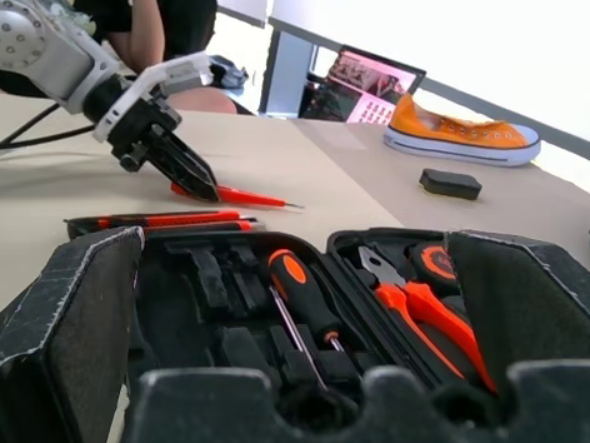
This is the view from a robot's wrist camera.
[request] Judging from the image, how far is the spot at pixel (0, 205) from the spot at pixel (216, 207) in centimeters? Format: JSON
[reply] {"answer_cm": 17.3}
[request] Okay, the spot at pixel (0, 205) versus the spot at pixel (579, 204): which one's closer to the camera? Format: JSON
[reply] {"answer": "spot at pixel (0, 205)"}
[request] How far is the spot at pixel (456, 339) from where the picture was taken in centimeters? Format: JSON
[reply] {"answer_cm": 29.8}
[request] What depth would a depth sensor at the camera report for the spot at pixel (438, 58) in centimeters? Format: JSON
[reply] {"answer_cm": 103.4}
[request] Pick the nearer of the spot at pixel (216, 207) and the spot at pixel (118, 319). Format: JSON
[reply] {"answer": "spot at pixel (118, 319)"}
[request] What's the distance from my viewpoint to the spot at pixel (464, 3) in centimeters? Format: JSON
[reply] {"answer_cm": 98.0}
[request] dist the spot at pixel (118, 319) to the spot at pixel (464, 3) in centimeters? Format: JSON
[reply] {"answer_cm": 106.3}
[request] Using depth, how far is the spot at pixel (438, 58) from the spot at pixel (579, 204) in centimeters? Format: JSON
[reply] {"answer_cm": 48.0}
